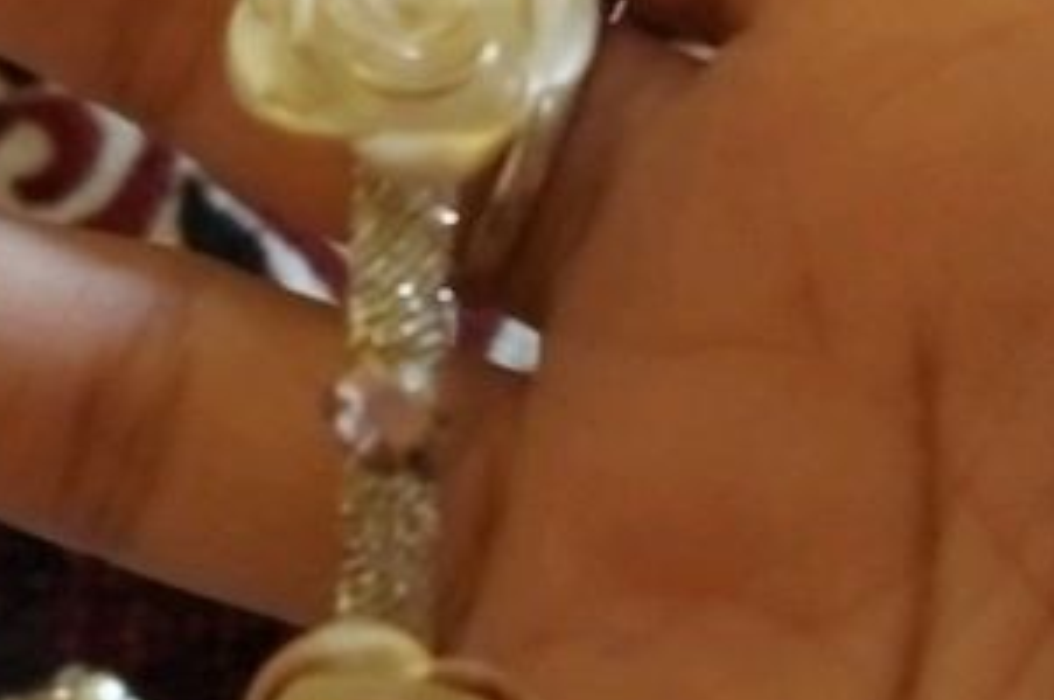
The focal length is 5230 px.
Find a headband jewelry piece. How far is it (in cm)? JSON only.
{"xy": [442, 162], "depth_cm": 31.7}
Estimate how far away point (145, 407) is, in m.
0.333
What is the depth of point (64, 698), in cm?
37.6
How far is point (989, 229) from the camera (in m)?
0.322
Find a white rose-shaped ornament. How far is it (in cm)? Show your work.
Position in the image: (411, 12)
Edges: (236, 8), (597, 15)
Span in pixels = sqrt((597 - 236)**2 + (15 - 8)**2) = 361 px
Real span ~ 2.2 cm
Depth = focal length * real span / span in pixels = 5230 * 2.2 / 361 = 31.9 cm
